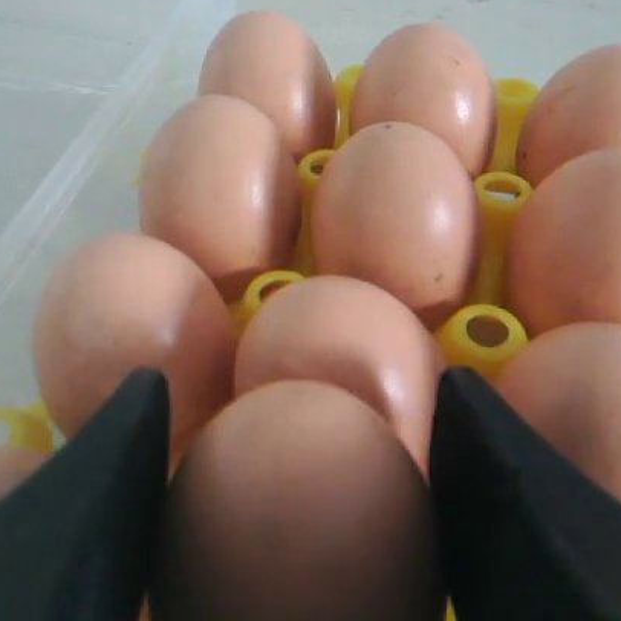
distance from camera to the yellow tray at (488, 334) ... 173 millimetres
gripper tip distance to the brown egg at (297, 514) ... 29 millimetres
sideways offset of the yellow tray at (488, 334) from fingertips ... right by 43 millimetres
